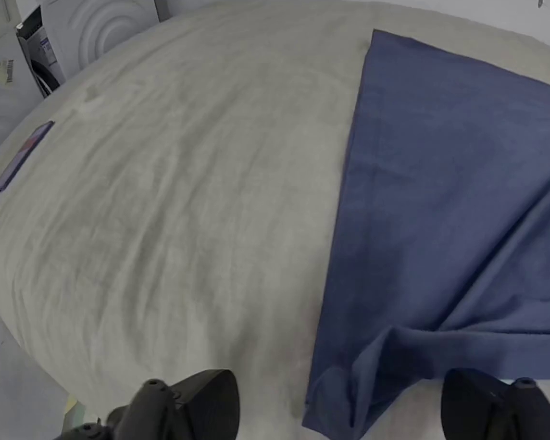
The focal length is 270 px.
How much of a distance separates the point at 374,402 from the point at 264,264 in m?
0.096

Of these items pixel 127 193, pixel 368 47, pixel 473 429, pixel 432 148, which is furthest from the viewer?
pixel 368 47

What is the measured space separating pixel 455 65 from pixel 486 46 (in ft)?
0.808

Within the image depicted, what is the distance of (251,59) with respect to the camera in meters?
0.351

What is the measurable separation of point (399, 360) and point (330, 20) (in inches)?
23.84

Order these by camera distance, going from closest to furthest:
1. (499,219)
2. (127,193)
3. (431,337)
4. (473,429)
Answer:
1. (473,429)
2. (431,337)
3. (499,219)
4. (127,193)

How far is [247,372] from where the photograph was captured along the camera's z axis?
0.405 feet

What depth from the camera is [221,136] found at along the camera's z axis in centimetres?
24.0

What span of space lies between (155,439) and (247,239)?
0.127 metres

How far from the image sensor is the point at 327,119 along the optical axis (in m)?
0.234

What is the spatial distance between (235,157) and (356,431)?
7.97 inches

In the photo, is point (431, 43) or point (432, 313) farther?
point (431, 43)

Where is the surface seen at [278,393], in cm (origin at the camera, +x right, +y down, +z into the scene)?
(-0.2, 8.3, 11.5)

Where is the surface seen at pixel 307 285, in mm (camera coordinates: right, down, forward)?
(17, 36, 145)

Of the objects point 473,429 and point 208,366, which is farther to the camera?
point 208,366

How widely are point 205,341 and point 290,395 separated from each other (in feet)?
0.174

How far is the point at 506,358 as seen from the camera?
0.098 m

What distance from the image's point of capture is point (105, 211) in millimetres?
213

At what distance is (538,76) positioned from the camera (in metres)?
0.300

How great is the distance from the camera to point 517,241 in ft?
0.416

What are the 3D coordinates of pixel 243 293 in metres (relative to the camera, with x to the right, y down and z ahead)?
(-0.018, 0.040, 0.148)

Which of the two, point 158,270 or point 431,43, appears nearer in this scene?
point 158,270

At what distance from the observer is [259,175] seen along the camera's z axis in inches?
7.93
